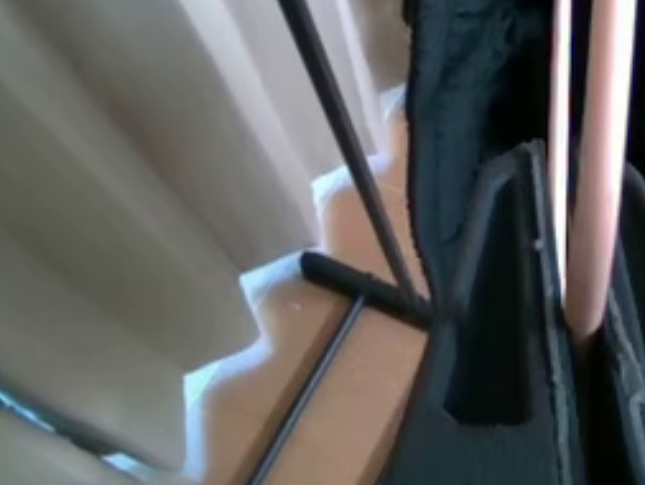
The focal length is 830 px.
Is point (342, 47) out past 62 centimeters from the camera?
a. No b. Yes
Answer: b
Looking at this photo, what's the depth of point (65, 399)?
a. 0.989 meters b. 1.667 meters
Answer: a
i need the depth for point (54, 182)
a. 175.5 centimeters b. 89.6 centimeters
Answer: b
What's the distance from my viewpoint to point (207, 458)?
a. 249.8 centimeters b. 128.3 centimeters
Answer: b
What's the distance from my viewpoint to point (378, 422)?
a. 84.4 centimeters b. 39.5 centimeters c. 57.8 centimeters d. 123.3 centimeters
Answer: d
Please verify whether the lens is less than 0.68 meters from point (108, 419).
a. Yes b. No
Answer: b
